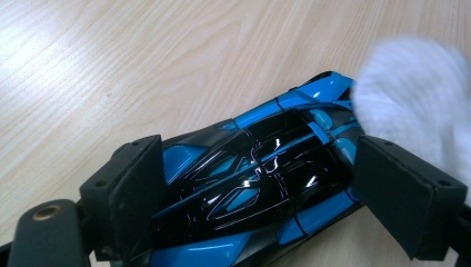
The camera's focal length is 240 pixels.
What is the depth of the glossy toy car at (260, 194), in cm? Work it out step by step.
True span ≈ 5.7 cm
Endpoints: (229, 121), (283, 246)
Apparent span = √((283 − 229)² + (246 − 121)²) = 136 px
Depth = focal length × true span / apparent span = 240 × 5.7 / 136 = 10.1 cm
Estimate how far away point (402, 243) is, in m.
0.07
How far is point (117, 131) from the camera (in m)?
0.14
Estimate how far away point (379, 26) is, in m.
0.19
